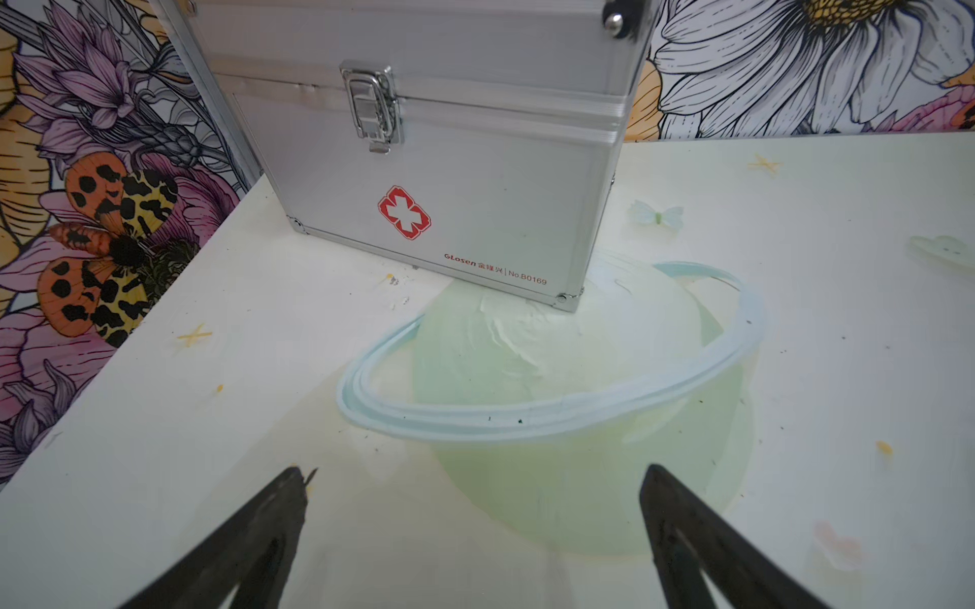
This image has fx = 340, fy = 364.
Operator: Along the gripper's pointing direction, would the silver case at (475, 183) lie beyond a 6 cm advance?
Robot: Yes.
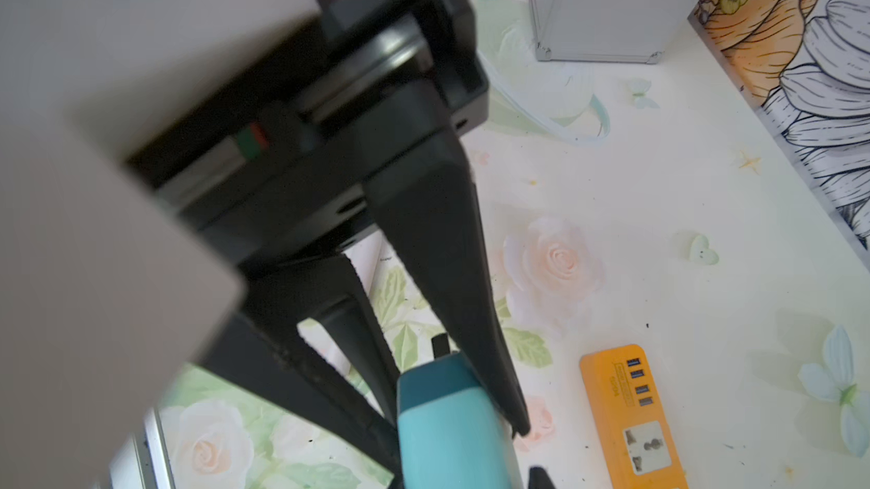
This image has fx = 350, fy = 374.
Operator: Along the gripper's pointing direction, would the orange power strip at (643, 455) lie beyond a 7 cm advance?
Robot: Yes.
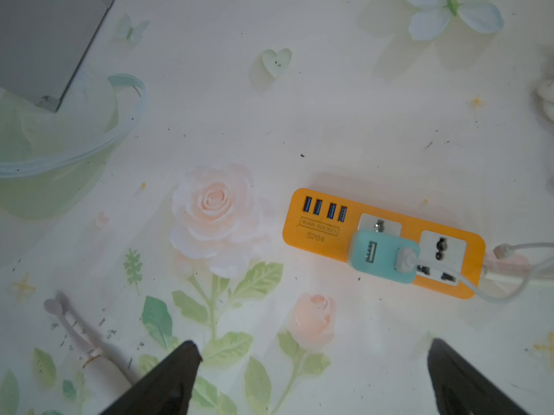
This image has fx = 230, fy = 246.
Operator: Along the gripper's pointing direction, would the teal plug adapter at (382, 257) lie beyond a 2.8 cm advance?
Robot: Yes.
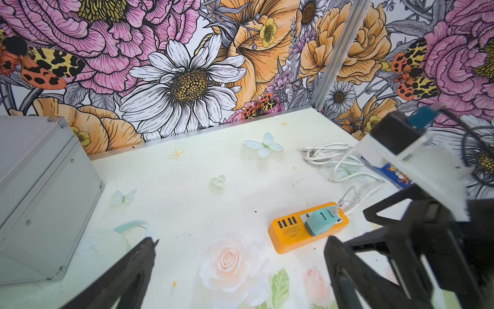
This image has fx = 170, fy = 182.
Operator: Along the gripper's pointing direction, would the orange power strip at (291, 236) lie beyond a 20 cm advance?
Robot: No.
